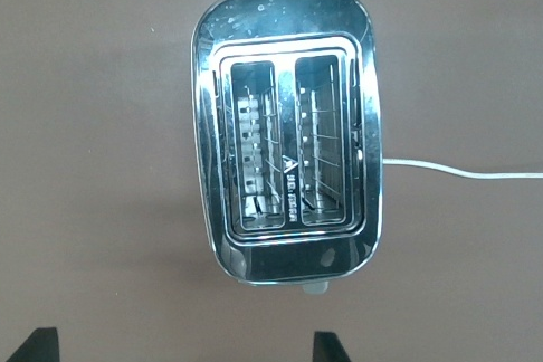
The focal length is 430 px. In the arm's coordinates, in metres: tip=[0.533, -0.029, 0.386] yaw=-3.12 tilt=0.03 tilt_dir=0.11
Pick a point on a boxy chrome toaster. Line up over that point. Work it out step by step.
Boxy chrome toaster: pixel (286, 101)
Where the gripper would land: (210, 223)
Error right in the picture: about 0.065 m
Error up in the picture: about 0.105 m
Picture right, in the arm's axes = (cos(yaw), sin(yaw)) = (cos(-3.12), sin(-3.12)) = (-1.000, -0.022)
Picture up, in the arm's axes = (-sin(yaw), cos(yaw)) = (0.022, -1.000)
Move = error right * picture right + error up * picture up = 0.065 * (-1.000, -0.022) + 0.105 * (0.022, -1.000) = (-0.063, -0.106) m
Goal = tip + move = (0.533, -0.029) + (-0.063, -0.106) = (0.470, -0.135) m
Distance to move = sqrt((-0.063)^2 + (-0.106)^2) = 0.123 m
Lined up before moving (within 0.02 m)? 0.123 >= 0.02, so no
